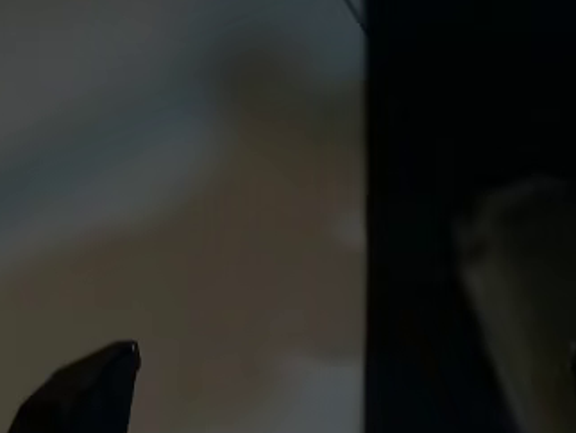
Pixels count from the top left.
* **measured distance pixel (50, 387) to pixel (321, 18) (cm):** 57.6
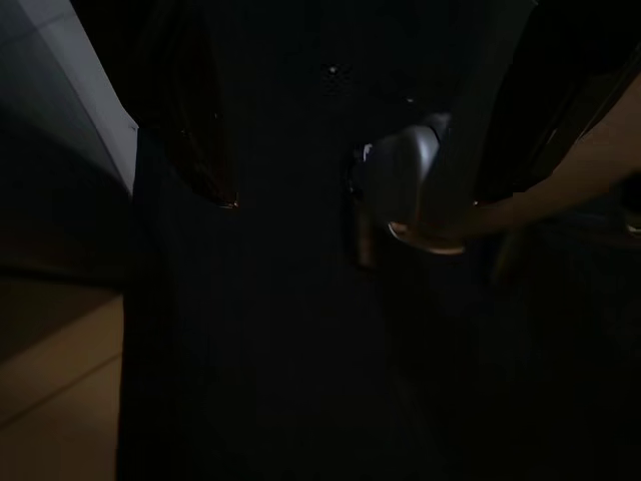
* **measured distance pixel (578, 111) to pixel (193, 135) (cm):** 7.4
